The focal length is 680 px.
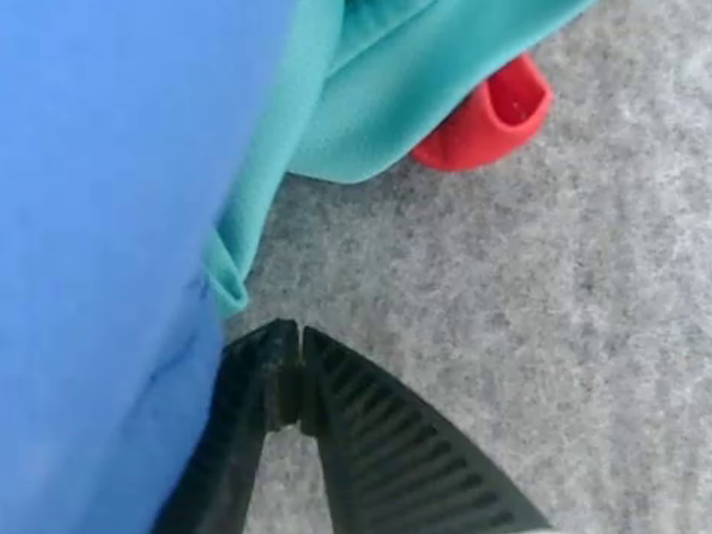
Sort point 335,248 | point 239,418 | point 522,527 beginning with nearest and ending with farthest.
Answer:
point 522,527 → point 239,418 → point 335,248

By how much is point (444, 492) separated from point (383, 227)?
0.065m

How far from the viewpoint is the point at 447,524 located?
80mm

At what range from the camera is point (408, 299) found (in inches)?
5.46

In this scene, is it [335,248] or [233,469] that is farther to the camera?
[335,248]

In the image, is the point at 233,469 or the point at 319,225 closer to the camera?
the point at 233,469

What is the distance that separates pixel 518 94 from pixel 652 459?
80 millimetres

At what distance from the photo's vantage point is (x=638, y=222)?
5.64 inches

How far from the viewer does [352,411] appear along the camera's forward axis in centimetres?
10.4

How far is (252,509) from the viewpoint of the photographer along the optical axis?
0.431ft

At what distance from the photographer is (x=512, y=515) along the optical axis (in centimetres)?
8.1

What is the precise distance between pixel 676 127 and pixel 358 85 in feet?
0.262

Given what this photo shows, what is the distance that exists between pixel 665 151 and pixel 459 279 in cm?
5.2

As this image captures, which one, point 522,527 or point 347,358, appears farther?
point 347,358

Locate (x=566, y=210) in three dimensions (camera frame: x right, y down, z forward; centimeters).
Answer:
(4.4, -1.2, 14.2)

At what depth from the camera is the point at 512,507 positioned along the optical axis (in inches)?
3.21

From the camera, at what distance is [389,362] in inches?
5.42

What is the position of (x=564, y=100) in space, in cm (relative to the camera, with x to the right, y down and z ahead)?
(4.4, -3.5, 14.3)

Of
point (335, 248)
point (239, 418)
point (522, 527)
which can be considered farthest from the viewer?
point (335, 248)

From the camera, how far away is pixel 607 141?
143mm

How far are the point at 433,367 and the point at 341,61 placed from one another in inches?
2.62

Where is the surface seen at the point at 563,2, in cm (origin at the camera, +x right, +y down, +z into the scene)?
(2.7, -3.5, 8.9)

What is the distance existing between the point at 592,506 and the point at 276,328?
0.238 ft
